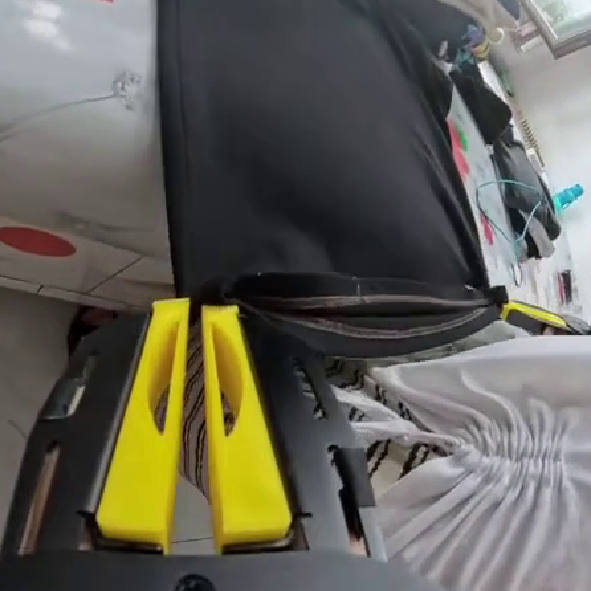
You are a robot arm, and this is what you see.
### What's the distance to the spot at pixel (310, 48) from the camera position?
Around 15.7 inches.

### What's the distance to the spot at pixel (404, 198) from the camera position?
Around 17.8 inches.

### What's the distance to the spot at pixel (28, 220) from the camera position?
Around 12.1 inches.

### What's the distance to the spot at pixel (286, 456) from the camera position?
Around 2.9 inches.

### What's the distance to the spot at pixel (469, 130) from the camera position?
Around 35.1 inches.

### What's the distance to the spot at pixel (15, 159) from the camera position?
Around 8.6 inches.

